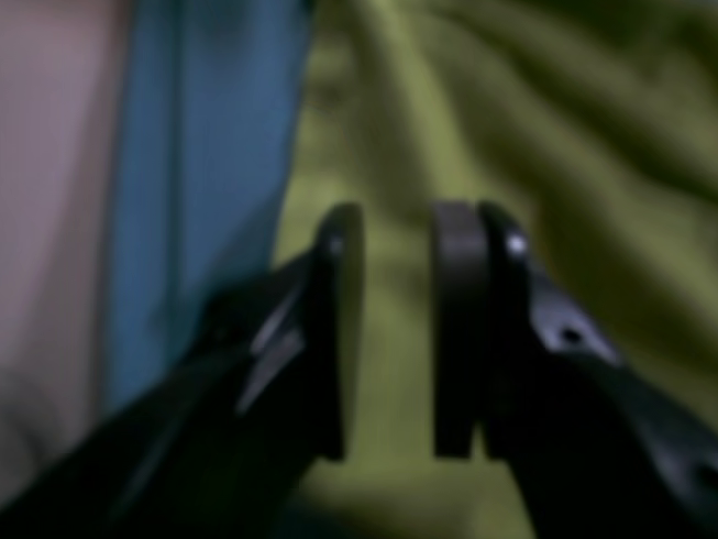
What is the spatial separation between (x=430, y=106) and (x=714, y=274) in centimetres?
13.7

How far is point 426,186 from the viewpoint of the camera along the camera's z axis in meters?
0.232

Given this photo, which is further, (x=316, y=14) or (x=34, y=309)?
(x=316, y=14)

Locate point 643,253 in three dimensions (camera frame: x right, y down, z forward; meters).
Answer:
(0.114, -0.006, 0.229)

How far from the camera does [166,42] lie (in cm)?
25.4

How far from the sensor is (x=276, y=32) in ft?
0.872

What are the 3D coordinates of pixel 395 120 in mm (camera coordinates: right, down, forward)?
(15, -60, 245)

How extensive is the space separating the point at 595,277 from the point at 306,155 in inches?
4.91

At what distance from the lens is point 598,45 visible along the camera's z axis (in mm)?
271

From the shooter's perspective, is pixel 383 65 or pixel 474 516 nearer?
pixel 474 516

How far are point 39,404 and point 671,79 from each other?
0.955 ft

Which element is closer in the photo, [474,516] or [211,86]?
[474,516]

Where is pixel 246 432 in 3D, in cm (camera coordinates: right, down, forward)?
(-1.4, 2.1, 7.6)

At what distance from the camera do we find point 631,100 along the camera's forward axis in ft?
0.845

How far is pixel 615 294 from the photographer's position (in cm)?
22.8

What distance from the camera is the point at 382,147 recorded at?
9.51 inches

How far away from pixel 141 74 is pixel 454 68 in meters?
0.127

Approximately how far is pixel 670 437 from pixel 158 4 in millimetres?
264

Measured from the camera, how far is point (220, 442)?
0.229 ft

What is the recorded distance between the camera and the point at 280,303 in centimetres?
9.0

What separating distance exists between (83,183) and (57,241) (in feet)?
0.078
